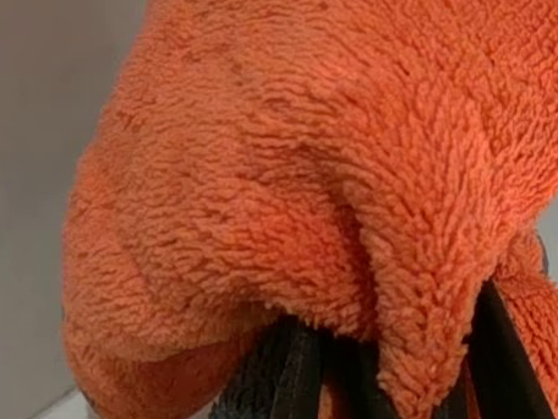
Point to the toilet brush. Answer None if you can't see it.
None
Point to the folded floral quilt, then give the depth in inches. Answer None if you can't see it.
None
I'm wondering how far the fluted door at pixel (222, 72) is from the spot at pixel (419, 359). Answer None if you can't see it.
None
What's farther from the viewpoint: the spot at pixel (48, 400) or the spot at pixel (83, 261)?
The farther one is the spot at pixel (48, 400).
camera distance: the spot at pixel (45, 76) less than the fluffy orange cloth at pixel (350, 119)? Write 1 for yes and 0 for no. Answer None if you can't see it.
0
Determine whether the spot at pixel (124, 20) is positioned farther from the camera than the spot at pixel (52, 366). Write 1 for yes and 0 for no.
0
